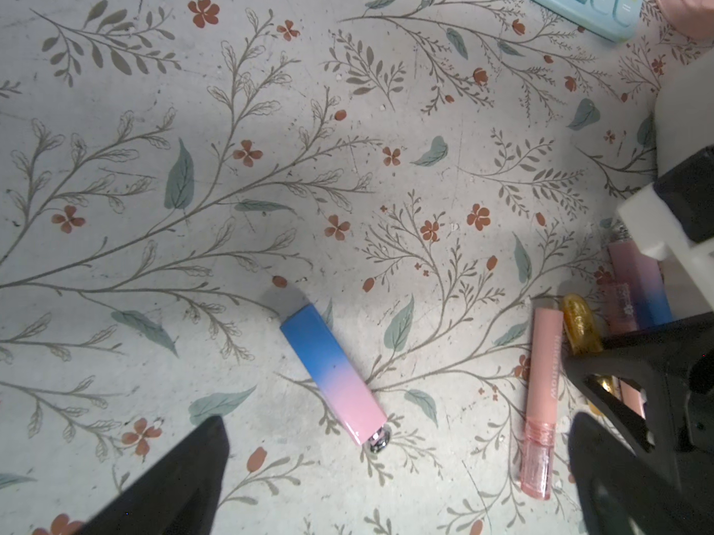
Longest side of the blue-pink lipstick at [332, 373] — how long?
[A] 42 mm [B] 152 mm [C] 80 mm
C
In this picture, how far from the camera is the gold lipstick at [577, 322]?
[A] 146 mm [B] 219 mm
B
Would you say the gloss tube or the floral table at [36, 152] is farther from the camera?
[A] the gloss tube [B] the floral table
A
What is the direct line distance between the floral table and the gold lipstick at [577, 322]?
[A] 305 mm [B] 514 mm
A
